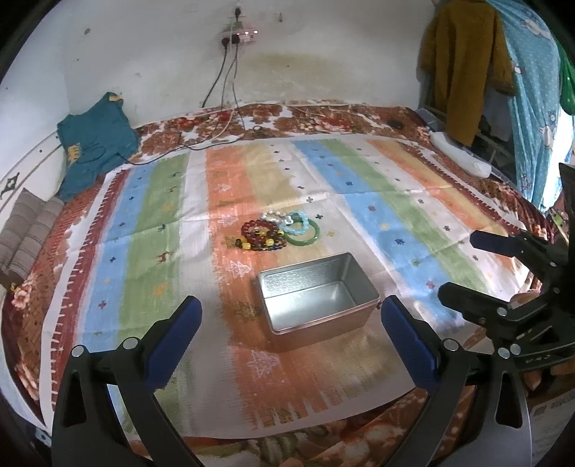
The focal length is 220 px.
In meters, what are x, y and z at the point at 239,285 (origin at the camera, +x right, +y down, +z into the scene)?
(-0.082, 0.077, 0.338)

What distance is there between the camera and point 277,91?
0.947 m

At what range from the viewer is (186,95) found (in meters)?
0.825

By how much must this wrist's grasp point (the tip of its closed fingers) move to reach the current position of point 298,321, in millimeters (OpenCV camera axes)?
(11, 86, 168)

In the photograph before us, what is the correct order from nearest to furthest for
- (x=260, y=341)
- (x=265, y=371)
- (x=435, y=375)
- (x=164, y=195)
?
(x=435, y=375)
(x=265, y=371)
(x=260, y=341)
(x=164, y=195)

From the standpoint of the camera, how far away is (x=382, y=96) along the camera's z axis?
1063 millimetres

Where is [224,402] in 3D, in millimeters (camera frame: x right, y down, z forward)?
(-78, 195, 197)

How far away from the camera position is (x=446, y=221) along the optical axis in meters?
0.498

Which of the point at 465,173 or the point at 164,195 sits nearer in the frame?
the point at 164,195

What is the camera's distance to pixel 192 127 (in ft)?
2.705

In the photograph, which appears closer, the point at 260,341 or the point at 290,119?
the point at 260,341

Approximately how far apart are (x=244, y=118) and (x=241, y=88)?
7.60 inches

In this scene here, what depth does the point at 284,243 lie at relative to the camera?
416 millimetres

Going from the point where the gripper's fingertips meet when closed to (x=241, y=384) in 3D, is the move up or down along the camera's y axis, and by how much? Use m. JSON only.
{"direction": "down", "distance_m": 0.144}

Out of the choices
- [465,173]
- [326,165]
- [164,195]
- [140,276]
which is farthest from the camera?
[465,173]

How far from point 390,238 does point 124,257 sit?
557 millimetres

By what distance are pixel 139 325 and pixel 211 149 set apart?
626 millimetres

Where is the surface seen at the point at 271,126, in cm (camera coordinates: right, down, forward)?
(-8.6, -47.6, 86.6)

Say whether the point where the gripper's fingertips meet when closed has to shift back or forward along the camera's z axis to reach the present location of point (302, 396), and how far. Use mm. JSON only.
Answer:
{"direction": "forward", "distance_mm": 81}

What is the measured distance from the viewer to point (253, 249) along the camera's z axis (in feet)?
1.311

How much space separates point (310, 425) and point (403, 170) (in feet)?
2.526

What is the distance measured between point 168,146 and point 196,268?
648mm

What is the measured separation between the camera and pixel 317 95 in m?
1.005

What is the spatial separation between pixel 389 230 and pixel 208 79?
1022 millimetres

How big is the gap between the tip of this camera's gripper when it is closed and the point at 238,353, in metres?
0.180

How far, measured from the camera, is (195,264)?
0.358 meters

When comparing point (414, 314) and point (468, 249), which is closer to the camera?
point (414, 314)
